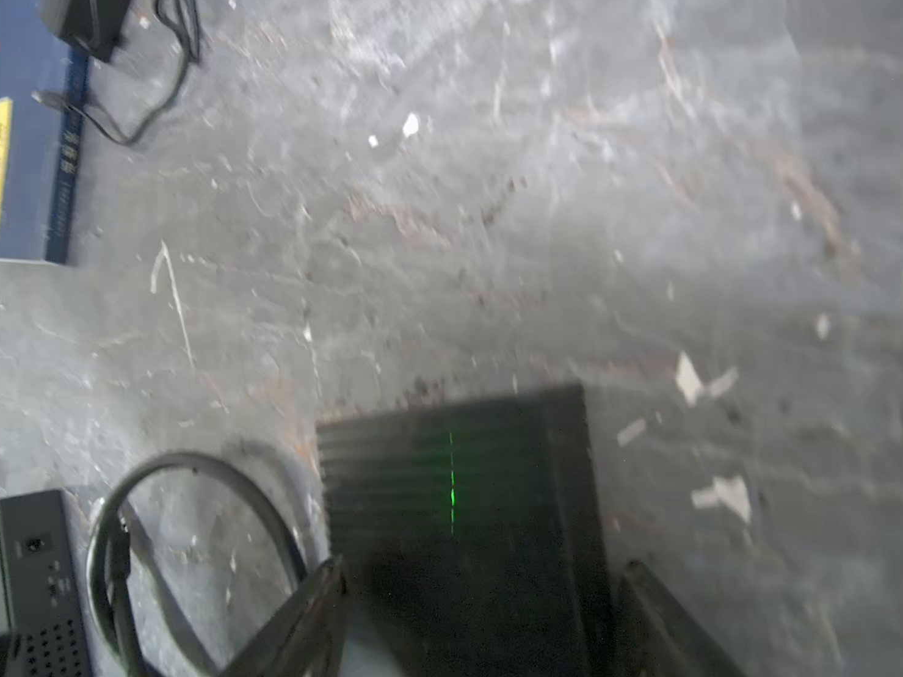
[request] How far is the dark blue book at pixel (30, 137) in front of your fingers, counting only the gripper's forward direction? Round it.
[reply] ~24 centimetres
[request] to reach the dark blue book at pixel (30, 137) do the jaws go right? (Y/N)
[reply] N
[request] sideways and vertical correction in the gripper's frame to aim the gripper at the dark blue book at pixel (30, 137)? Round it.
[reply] left by 30 centimetres, then up by 8 centimetres
